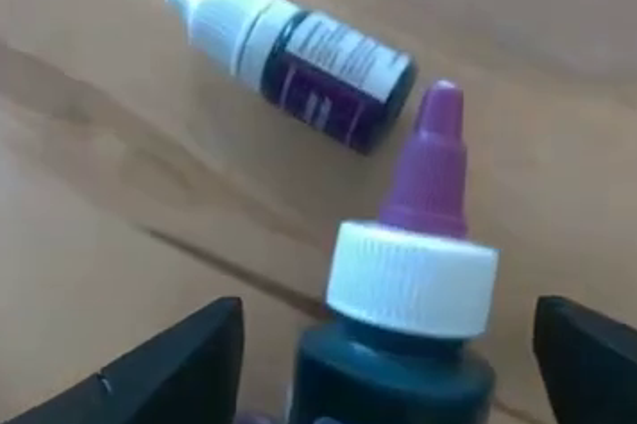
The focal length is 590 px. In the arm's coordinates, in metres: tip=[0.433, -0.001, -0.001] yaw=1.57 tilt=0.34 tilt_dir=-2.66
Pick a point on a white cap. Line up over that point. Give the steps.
White cap: pixel (412, 278)
Going straight down, the gripper lands at: (406, 329)
Error right in the picture ≈ 0.003 m
Error up in the picture ≈ 0.013 m
Picture right, in the arm's axes = (cos(yaw), sin(yaw)) = (cos(1.57), sin(1.57)) = (0.001, 1.000)
Picture up, in the arm's axes = (-sin(yaw), cos(yaw)) = (-1.000, 0.001)
Move = error right × picture right + error up × picture up = 0.003 × (0.001, 1.000) + 0.013 × (-1.000, 0.001) = (-0.013, 0.003) m
New position = tip + move = (0.433, -0.001) + (-0.013, 0.003) = (0.420, 0.002) m
Distance to move = √((-0.013)² + 0.003²) = 0.013 m
Lined up before moving (within 0.02 m)? 0.013 < 0.02, so yes
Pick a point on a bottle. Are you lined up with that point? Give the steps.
Bottle: pixel (317, 67)
Going straight down, the gripper lands at: (406, 329)
Error right in the picture ≈ -0.014 m
Error up in the picture ≈ 0.046 m
Picture right, in the arm's axes = (cos(yaw), sin(yaw)) = (cos(1.57), sin(1.57)) = (0.001, 1.000)
Picture up, in the arm's axes = (-sin(yaw), cos(yaw)) = (-1.000, 0.001)
Move = error right × picture right + error up × picture up = -0.014 × (0.001, 1.000) + 0.046 × (-1.000, 0.001) = (-0.046, -0.014) m
New position = tip + move = (0.433, -0.001) + (-0.046, -0.014) = (0.387, -0.015) m
Distance to move = √((-0.046)² + (-0.014)²) = 0.048 m
Lined up (within 0.02 m)? 0.048 ≥ 0.02, so no
